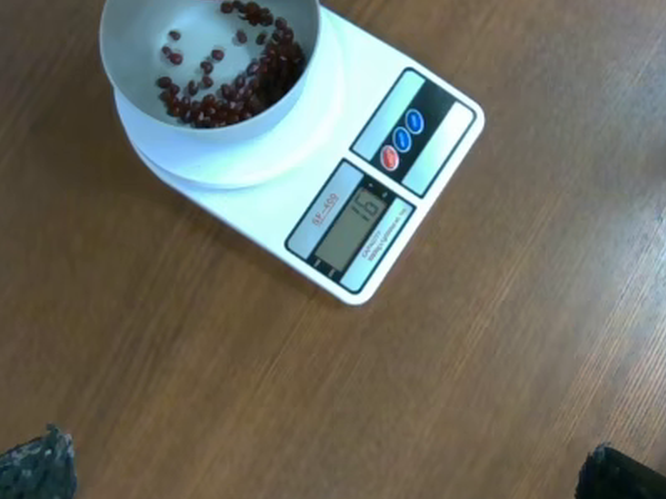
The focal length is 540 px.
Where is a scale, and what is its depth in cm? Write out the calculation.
Pixel: (336, 181)
Edges: (225, 223), (356, 27)
Size in pixels = √((356 − 225)² + (223 − 27)²) = 236 px
Real size ≈ 15.3 cm
Depth = focal length × real size / size in pixels = 540 × 15.3 / 236 = 35.0 cm
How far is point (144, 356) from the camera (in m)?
0.347
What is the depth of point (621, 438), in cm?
32.6
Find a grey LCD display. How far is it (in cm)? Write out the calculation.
Pixel: (361, 214)
Edges: (328, 262), (373, 196)
Size in pixels = √((373 − 328)² + (262 − 196)²) = 80 px
Real size ≈ 5.0 cm
Depth = focal length × real size / size in pixels = 540 × 5.0 / 80 = 33.8 cm
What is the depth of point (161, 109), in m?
0.323
